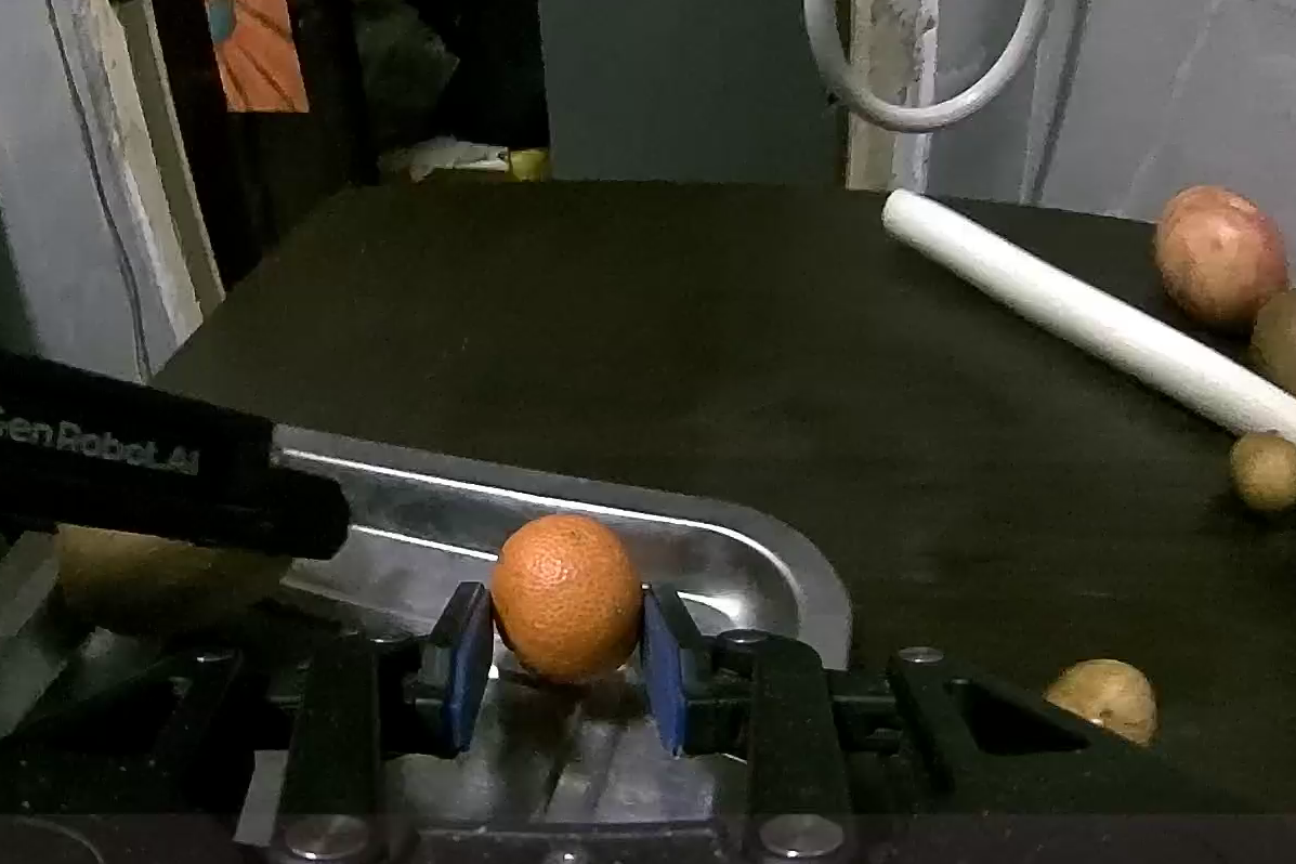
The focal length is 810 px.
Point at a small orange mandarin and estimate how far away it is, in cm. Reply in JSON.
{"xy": [567, 611], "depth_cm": 13.6}
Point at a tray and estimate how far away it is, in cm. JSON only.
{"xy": [729, 540], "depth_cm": 18.7}
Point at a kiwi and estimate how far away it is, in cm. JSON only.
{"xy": [157, 578], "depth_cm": 16.0}
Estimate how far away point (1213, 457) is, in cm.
20.7
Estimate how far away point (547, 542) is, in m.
0.14
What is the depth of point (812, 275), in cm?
31.5
